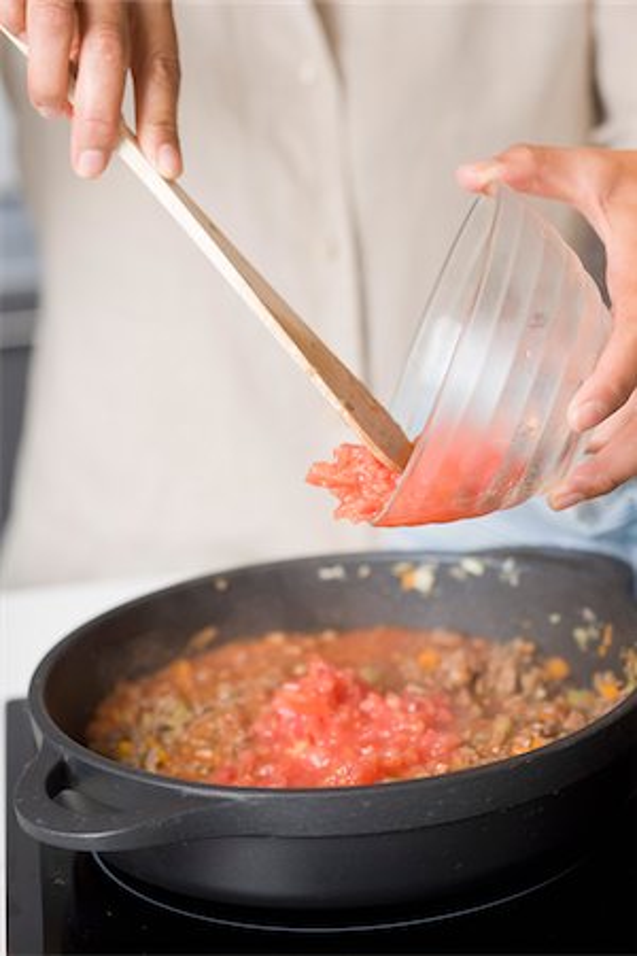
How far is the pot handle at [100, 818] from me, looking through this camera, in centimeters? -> approximately 92.6 centimeters
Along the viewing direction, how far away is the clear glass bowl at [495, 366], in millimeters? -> approximately 939 millimeters
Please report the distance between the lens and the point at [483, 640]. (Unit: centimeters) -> approximately 116.6 centimeters
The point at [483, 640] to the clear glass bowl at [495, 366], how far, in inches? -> approximately 10.2 inches
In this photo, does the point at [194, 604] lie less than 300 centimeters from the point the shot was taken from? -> yes
